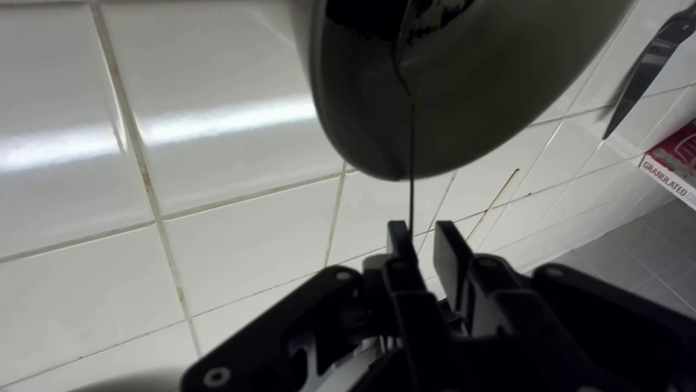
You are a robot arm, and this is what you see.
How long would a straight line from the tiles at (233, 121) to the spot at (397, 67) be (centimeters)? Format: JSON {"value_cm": 8.8}
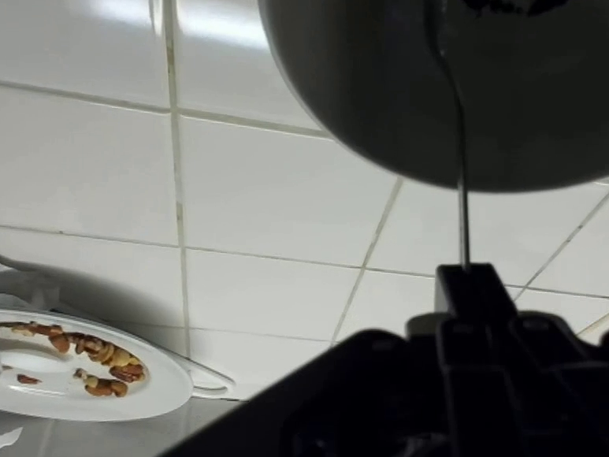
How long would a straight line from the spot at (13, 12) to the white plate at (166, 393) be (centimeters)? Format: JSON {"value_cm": 33.8}
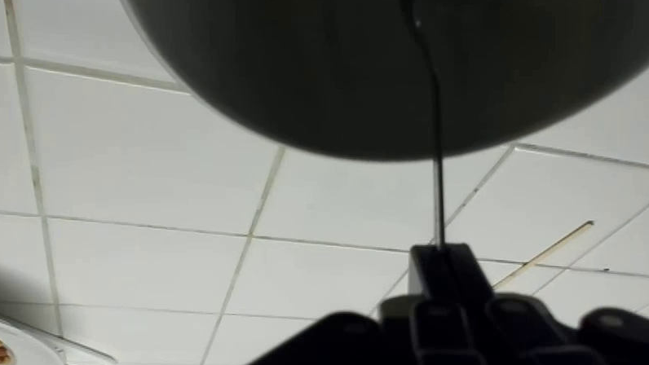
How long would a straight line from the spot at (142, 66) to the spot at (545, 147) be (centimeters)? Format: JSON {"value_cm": 19.5}
